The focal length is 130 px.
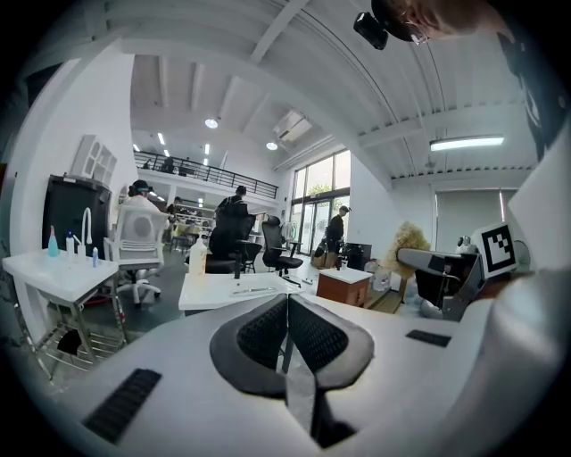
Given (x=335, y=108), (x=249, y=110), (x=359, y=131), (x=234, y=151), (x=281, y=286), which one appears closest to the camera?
(x=281, y=286)

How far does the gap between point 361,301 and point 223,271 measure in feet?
5.295

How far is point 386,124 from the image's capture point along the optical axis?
4.673ft

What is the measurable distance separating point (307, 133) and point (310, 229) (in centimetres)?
421.0

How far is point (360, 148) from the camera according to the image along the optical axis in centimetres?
183.5

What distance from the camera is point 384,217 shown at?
3.075m

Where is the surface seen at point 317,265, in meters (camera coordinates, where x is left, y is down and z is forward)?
(-0.935, 1.187, 4.023)

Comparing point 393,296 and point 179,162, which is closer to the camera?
point 393,296

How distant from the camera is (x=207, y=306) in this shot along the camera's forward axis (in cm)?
49.6

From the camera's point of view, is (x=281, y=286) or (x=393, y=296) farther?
(x=393, y=296)

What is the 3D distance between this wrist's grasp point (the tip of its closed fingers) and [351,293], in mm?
1408

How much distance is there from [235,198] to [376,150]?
2.720m

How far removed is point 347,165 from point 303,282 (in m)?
4.300

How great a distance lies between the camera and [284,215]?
674.5 cm

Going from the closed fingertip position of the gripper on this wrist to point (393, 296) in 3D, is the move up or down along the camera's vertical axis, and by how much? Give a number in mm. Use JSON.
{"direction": "down", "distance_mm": 1431}

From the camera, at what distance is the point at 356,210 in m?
3.756

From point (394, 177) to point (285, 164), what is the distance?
5168 millimetres

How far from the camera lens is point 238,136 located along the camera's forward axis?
19.437ft

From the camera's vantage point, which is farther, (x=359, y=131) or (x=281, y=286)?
(x=359, y=131)

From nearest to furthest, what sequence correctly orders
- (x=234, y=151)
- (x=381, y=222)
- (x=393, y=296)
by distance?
(x=393, y=296), (x=381, y=222), (x=234, y=151)

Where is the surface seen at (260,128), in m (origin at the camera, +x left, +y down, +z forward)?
(1.248, -4.627, 5.408)

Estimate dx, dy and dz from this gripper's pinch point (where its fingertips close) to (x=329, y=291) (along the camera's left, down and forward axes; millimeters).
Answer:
(-453, 640, 1228)

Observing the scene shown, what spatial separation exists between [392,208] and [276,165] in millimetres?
6111

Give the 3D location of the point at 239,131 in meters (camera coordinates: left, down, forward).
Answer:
(2.376, -4.808, 5.754)

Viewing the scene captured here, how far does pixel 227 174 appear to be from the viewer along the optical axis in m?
6.004

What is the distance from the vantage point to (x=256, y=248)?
1.821 m

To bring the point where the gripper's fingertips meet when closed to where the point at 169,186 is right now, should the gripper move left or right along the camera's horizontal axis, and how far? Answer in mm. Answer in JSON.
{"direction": "left", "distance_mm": 5246}
